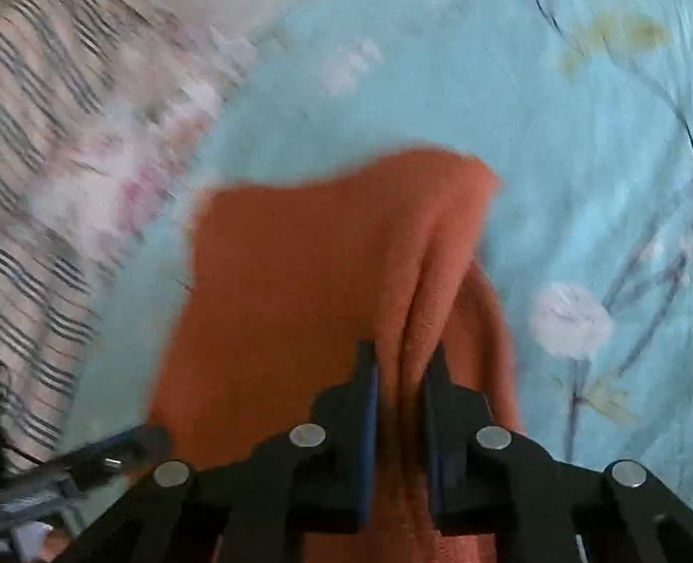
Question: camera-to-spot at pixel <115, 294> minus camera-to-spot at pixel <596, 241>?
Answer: 38.5cm

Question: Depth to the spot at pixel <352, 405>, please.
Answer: 9.7cm

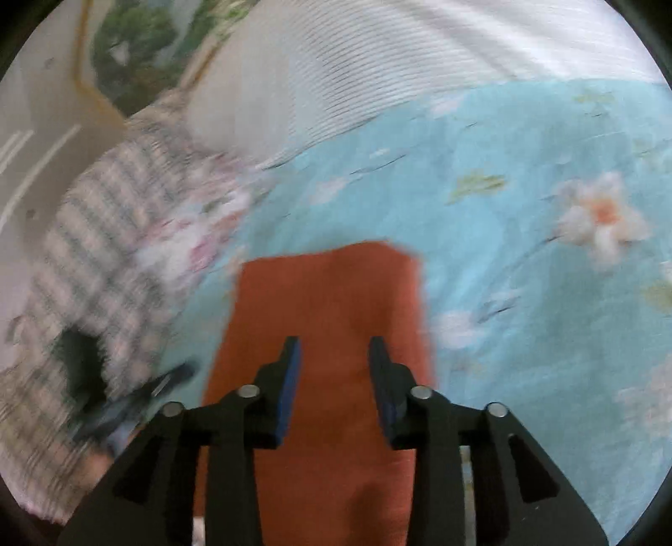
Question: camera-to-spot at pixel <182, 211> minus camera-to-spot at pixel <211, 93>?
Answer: 11.2cm

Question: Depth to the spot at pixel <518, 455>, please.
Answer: 4.7cm

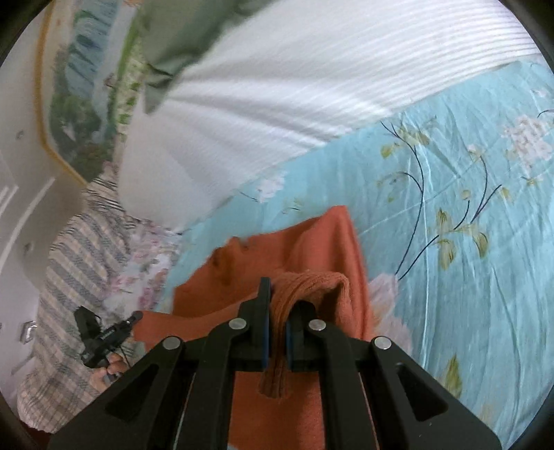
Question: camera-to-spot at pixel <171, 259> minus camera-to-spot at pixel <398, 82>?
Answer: 44.1cm

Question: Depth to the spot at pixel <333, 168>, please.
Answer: 28.3cm

